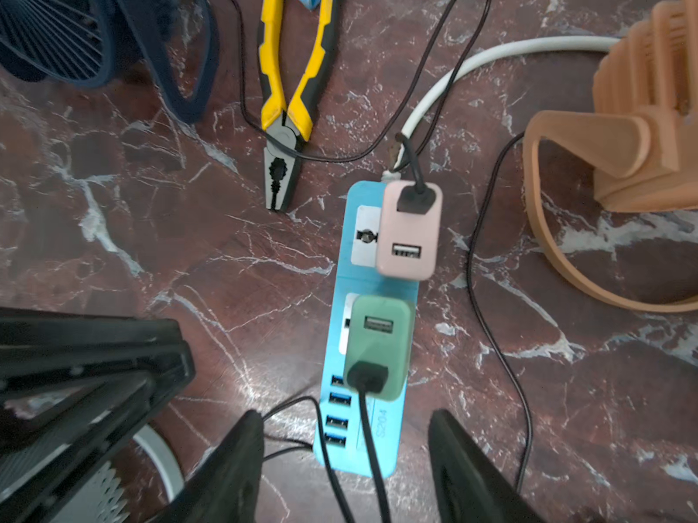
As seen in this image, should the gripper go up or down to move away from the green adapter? down
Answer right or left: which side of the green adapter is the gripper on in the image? left
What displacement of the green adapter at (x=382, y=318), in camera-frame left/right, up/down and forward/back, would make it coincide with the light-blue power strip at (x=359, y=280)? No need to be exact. 8 millimetres left, 12 millimetres up and 49 millimetres forward
